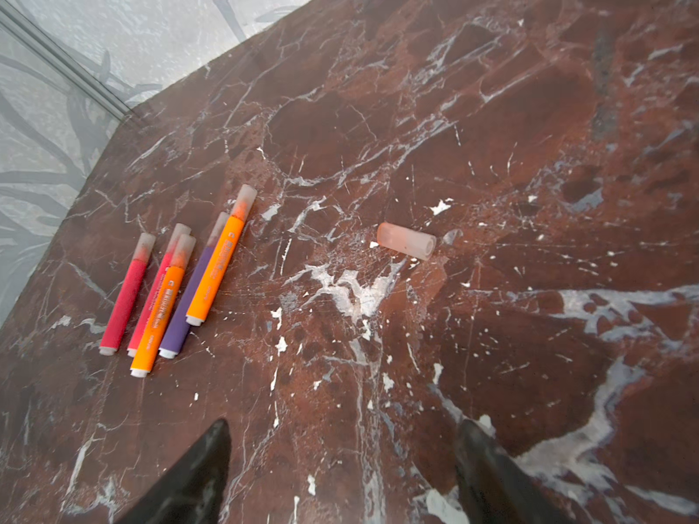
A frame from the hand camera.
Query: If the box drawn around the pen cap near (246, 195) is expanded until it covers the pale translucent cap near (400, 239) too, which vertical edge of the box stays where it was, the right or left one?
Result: left
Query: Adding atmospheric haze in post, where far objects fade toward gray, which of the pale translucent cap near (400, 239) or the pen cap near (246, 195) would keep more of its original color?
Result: the pale translucent cap
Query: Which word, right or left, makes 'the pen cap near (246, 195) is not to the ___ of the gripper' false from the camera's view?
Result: left
